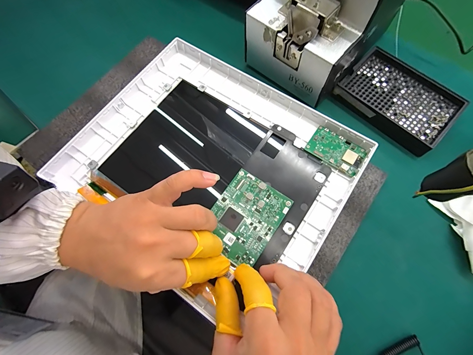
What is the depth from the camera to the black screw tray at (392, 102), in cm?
30.4
